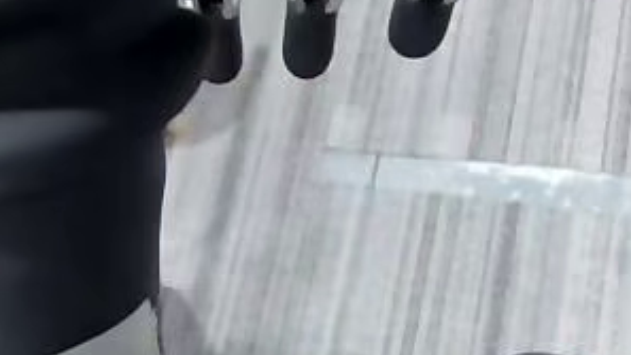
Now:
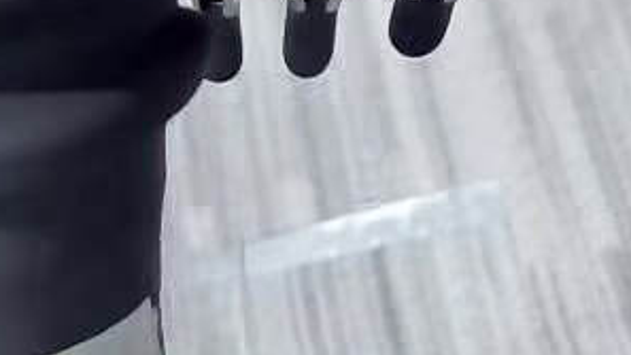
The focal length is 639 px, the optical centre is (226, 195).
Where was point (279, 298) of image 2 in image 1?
[399, 215]
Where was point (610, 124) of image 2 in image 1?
out of view
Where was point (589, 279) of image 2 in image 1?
out of view
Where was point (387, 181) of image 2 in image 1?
[552, 146]
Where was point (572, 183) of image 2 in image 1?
out of view
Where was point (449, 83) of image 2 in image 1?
out of view
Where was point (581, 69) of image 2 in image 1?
out of view
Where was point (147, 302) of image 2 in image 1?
on the gripper
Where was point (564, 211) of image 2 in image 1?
out of view
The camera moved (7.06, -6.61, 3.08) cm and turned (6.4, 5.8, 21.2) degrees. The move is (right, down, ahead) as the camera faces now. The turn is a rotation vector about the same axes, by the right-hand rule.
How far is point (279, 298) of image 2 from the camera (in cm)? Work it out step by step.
Match in image 1: (399, 215)
Lens distortion: small
Without the rotation = (399, 215) rotated by (-6.4, -5.8, -21.2) degrees = (342, 233)
Disparity in y = 233 - 298 = -65 px
Pixels from centre = 233 - 195 = 38 px
Depth = (focal length · move down - pixels from centre · move ahead) / disparity = (639 · (-6.61) - 38 · 3.08) / (-65) = (-4223.79 - 117.04) / (-65) = -4340.83 / (-65) = 66.8 cm
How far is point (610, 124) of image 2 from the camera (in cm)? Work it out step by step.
Match in image 1: out of view, so can't triangulate
Depth by eye ≈ 58.3 cm
